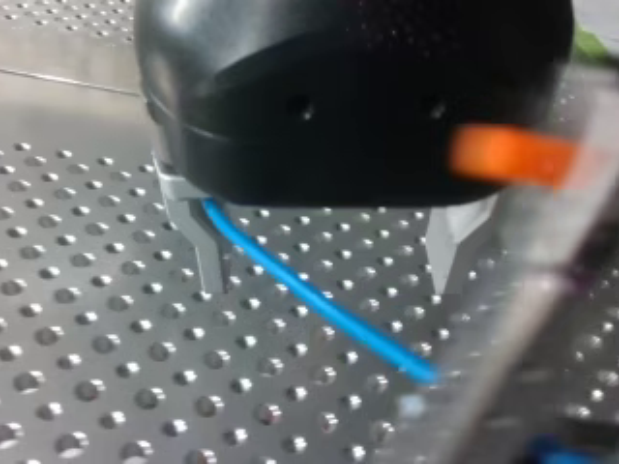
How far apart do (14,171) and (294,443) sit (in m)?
0.183

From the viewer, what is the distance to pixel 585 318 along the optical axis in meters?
0.271

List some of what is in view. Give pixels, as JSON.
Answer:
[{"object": "thin blue cable", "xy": [337, 314]}]

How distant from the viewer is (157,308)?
0.744 ft

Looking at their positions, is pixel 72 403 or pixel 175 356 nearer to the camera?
pixel 72 403

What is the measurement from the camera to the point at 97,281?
0.234 metres

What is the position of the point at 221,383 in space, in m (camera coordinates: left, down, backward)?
(0.031, 0.054, -0.207)

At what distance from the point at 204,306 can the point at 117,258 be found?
0.044 meters

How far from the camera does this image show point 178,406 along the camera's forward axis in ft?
0.645

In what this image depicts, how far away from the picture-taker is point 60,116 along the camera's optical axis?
0.312 metres

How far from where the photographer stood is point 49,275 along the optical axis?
0.232 meters

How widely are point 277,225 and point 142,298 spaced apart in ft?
0.253

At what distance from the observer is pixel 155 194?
27.9cm

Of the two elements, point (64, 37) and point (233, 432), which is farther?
point (64, 37)

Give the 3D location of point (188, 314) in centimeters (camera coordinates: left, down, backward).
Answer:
(4.7, 3.2, -22.7)

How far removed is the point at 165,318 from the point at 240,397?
1.77 inches

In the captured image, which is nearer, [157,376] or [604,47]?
[157,376]

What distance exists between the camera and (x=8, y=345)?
7.94 inches
